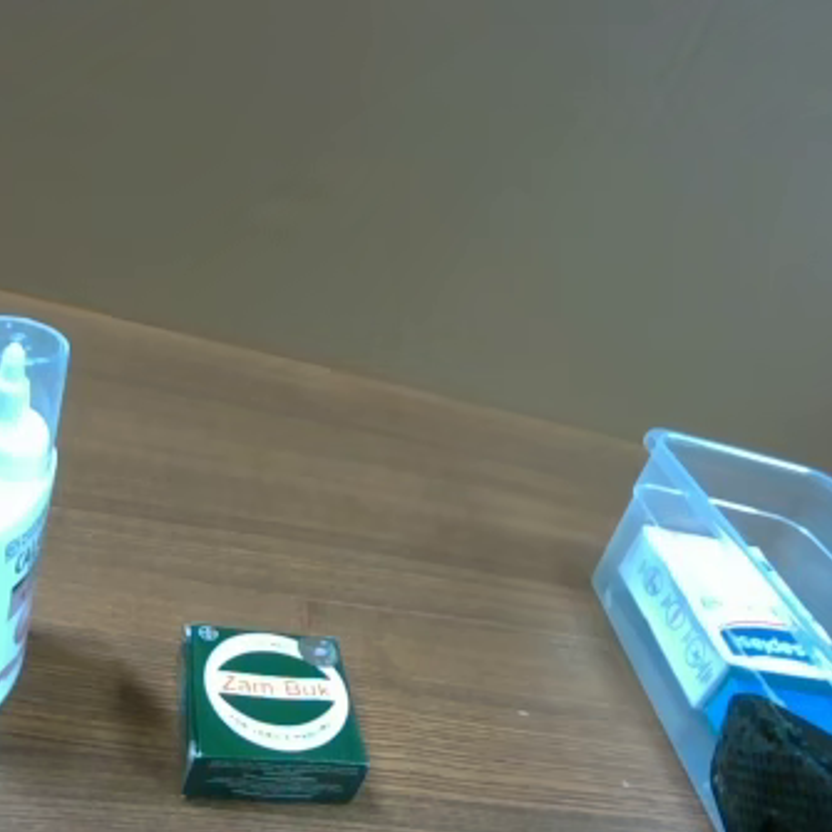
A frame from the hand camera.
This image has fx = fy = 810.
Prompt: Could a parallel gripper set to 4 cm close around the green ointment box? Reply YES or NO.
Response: NO

